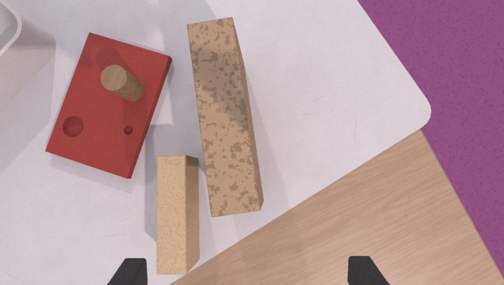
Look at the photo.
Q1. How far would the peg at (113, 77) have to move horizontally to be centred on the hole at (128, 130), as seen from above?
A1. 4 cm.

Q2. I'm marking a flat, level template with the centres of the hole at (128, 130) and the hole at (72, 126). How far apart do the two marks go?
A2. 5 cm.

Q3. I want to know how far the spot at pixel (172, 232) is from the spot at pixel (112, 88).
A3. 13 cm.

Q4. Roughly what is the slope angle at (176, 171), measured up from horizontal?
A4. 0°.

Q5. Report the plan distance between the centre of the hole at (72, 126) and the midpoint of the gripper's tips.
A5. 19 cm.

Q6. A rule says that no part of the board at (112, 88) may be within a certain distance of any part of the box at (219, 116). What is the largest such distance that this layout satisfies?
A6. 4 cm.

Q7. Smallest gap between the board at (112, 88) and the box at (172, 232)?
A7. 3 cm.

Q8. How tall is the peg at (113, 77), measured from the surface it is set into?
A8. 4 cm.

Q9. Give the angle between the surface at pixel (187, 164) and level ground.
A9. 89°.

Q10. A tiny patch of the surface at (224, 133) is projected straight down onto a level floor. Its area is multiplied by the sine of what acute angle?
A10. 90°.

